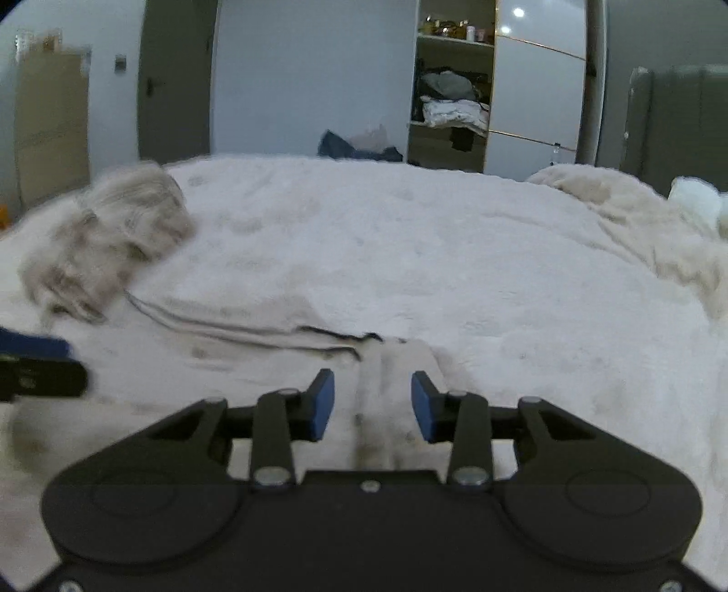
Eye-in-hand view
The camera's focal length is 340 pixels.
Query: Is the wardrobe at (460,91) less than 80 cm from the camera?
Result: No
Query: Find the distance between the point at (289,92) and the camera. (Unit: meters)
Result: 2.153 m
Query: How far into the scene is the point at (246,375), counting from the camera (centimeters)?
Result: 22.7 cm
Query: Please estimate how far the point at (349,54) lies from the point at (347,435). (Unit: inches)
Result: 103.1 in
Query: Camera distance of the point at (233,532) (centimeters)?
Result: 4.3 cm
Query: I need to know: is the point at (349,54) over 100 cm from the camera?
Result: Yes
